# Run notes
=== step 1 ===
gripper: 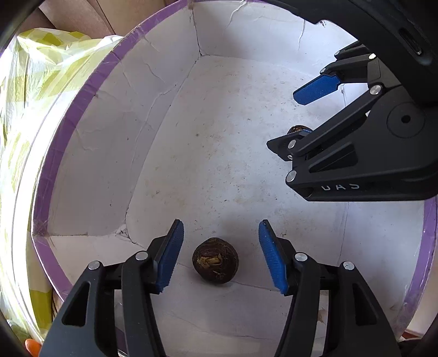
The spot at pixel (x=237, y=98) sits 8 inches from the camera.
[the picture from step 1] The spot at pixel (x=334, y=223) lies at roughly 6 inches from the camera.
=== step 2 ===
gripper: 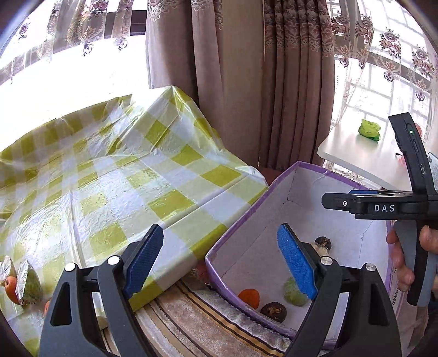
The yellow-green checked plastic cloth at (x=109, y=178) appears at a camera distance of 12 inches.
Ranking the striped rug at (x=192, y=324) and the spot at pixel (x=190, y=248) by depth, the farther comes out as the spot at pixel (x=190, y=248).
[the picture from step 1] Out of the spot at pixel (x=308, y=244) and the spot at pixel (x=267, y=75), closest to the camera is the spot at pixel (x=308, y=244).
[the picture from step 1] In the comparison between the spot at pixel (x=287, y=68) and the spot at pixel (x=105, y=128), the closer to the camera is the spot at pixel (x=105, y=128).
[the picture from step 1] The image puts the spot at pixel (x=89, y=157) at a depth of 4 inches.
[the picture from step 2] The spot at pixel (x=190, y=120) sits 14 inches from the camera.
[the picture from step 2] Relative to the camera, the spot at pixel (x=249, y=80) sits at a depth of 26 inches.
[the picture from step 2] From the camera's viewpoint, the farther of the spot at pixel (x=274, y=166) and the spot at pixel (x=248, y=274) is the spot at pixel (x=274, y=166).
